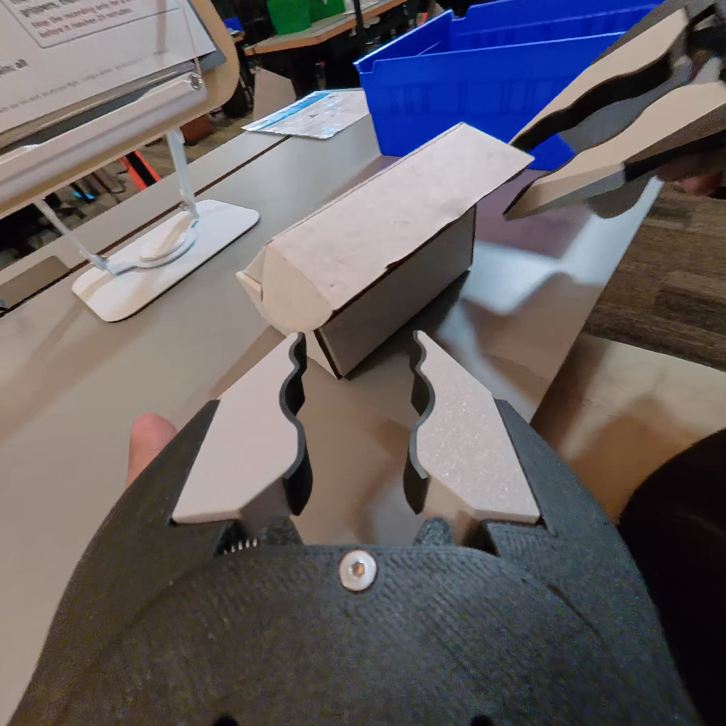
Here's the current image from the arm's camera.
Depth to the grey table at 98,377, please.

The grey table at 98,377 sits about 28.4cm away.

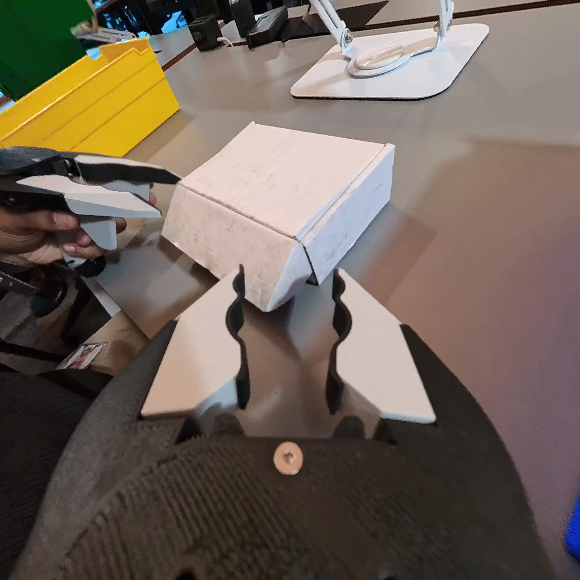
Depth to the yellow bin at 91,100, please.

The yellow bin at 91,100 sits about 37.8cm away.

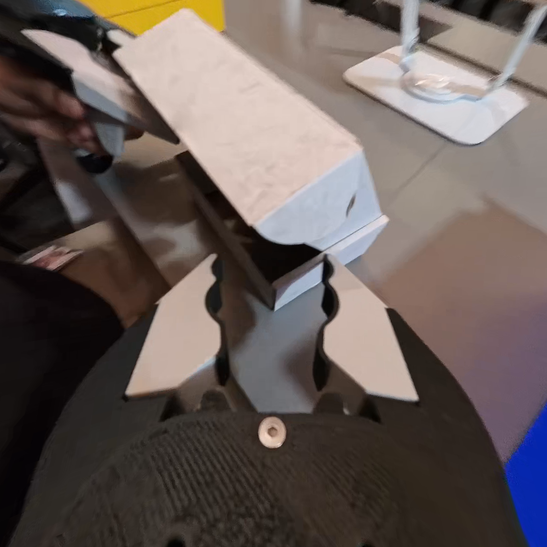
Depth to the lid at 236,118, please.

The lid at 236,118 sits about 10.4cm away.

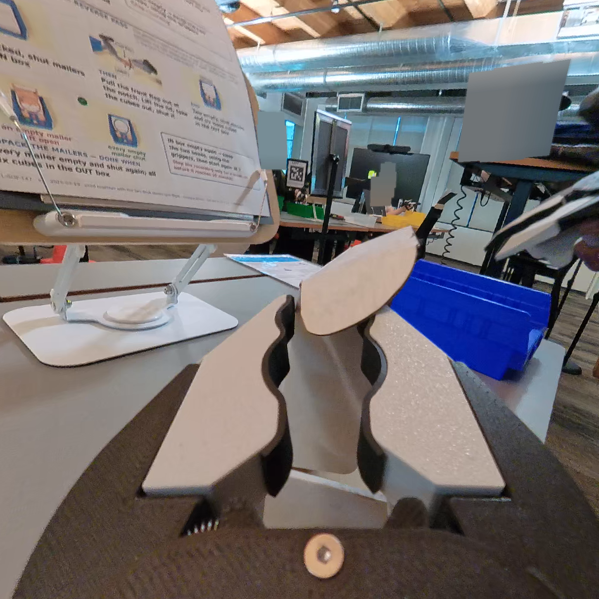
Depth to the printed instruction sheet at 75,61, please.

The printed instruction sheet at 75,61 sits about 32.1cm away.

